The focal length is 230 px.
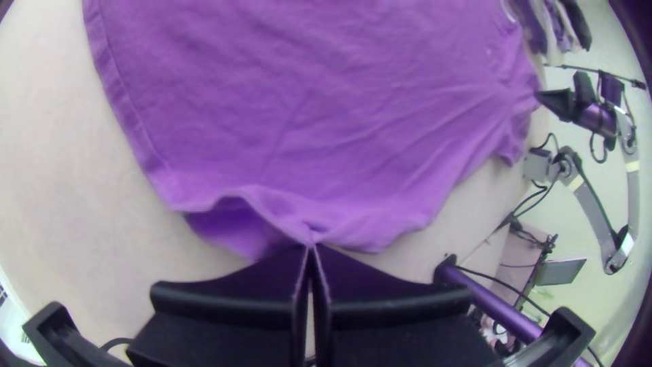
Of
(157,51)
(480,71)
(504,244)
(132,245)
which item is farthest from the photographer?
(504,244)

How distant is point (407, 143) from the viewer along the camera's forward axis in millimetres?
198

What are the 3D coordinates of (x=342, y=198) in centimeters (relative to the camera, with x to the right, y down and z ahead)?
(2.6, 0.8, 18.5)

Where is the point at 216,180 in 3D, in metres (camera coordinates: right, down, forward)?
(-0.062, -0.005, 0.148)

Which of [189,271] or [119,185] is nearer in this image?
[119,185]

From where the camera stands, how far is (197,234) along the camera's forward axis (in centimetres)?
14.9

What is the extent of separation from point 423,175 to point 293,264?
18.7 cm

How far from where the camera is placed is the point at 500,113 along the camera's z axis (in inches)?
9.58

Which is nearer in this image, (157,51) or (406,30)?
(157,51)

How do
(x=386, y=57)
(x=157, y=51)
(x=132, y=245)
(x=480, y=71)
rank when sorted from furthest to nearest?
(x=480, y=71), (x=386, y=57), (x=132, y=245), (x=157, y=51)

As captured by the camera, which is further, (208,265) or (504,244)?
(504,244)

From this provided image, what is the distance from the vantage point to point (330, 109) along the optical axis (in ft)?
0.55

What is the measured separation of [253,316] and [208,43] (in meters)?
0.15

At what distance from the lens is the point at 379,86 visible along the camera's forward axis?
174mm

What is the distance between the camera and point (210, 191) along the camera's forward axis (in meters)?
0.14

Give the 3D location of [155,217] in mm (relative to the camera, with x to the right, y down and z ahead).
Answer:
(-112, 22, 144)

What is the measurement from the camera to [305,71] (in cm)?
15.0

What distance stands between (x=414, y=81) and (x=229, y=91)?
0.523ft

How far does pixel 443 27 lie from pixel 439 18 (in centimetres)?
1.1

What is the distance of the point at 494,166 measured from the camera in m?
0.28

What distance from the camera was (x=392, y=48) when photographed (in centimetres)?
16.8

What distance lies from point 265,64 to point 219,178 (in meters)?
0.08

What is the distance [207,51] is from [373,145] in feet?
0.47
